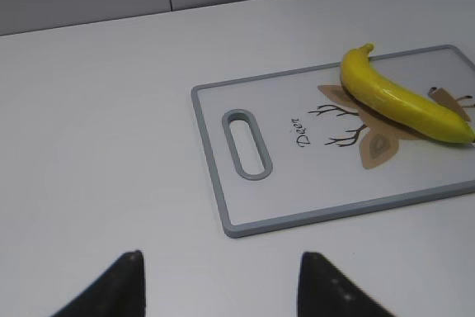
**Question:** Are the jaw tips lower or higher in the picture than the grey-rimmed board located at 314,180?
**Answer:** lower

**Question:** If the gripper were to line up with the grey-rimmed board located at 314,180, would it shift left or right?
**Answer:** right

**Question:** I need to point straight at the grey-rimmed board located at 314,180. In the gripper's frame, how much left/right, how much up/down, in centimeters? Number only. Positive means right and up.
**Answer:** 10.0, -7.9

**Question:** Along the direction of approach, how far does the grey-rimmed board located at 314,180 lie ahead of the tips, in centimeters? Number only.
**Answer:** 28.7

